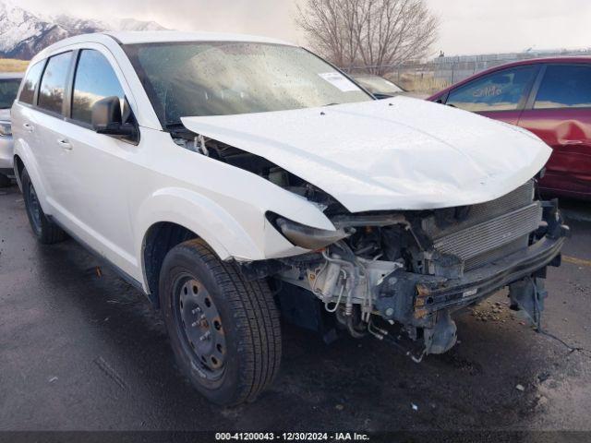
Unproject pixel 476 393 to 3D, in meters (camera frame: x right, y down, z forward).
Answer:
(0.99, 0.94, 2.79)

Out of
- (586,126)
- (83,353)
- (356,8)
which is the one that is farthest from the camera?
(356,8)

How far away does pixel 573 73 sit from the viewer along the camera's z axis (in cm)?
527

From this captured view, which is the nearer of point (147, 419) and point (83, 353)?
point (147, 419)

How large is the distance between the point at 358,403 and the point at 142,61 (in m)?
2.39

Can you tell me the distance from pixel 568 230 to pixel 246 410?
2141mm

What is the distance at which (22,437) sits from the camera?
8.53 feet

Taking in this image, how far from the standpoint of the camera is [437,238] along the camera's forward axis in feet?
7.88

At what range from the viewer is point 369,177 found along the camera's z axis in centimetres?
231

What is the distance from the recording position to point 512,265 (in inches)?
105

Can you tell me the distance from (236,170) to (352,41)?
27.1 meters

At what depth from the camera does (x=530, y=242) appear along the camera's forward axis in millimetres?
3080

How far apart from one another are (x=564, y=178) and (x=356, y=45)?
24.1 metres

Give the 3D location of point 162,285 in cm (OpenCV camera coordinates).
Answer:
(-74, 36, 287)

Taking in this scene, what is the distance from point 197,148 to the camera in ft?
8.82

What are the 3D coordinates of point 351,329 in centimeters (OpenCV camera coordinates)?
(27, 53, 250)

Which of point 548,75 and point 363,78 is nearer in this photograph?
point 548,75

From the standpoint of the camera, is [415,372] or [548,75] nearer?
[415,372]

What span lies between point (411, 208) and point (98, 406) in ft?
6.59

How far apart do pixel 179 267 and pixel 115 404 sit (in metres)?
0.88

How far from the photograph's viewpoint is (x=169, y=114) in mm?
2928

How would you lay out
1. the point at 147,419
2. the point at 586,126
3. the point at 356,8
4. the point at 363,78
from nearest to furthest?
the point at 147,419, the point at 586,126, the point at 363,78, the point at 356,8

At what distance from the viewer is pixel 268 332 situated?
8.05 feet
